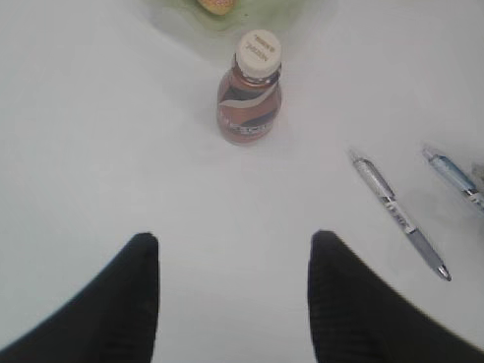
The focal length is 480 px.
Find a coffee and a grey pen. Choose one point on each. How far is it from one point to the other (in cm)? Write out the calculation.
Coffee: at (252, 91), depth ≈ 37.1 cm
Grey pen: at (399, 215), depth ≈ 47.2 cm
Offset in the image plane ≈ 18.5 cm
Depth offset = 47.2 - 37.1 = 10.1 cm
Straight-line distance = sqrt(offset in the image plane^2 + depth offset^2) = sqrt(18.5^2 + 10.1^2) = 21.1 cm
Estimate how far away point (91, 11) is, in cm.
52.1
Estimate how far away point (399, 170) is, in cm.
48.5
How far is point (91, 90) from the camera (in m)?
0.498
